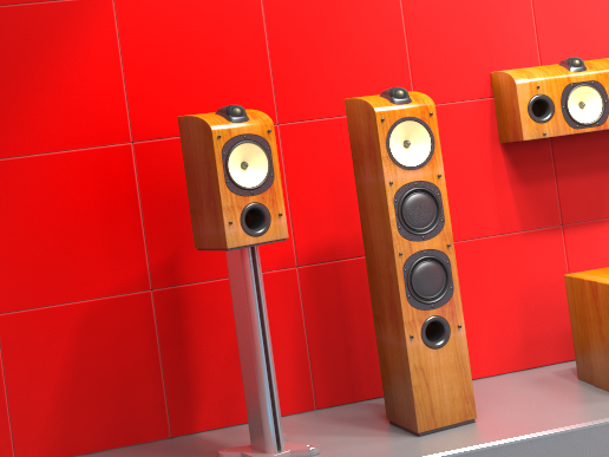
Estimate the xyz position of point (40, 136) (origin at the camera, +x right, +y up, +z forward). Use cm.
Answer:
(-87, 31, 350)

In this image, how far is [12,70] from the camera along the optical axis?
347 centimetres

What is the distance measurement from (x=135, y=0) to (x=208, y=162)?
0.80m

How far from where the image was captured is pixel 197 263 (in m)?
3.60

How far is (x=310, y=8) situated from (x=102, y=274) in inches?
45.5

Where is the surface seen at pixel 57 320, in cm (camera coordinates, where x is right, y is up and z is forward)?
(-81, -30, 353)

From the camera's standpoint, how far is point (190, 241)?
11.8ft

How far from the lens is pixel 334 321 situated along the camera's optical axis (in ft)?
12.1

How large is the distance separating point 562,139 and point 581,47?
1.16 feet

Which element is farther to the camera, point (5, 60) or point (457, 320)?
point (5, 60)

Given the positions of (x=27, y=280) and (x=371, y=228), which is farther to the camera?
(x=27, y=280)

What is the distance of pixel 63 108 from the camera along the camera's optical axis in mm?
3503

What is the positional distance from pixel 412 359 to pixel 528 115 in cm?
98

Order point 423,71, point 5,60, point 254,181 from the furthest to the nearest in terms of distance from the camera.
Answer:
point 423,71 → point 5,60 → point 254,181

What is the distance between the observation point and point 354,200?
3689mm

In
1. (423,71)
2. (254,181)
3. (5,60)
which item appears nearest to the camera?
(254,181)

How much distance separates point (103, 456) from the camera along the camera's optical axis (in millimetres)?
3511

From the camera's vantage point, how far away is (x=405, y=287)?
10.3 feet

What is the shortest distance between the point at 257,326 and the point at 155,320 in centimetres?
59

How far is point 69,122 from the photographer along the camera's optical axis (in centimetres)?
351

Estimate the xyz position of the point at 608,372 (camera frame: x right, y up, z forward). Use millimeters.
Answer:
(969, -458, 3334)

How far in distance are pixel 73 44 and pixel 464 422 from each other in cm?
176

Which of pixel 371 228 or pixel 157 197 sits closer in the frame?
pixel 371 228
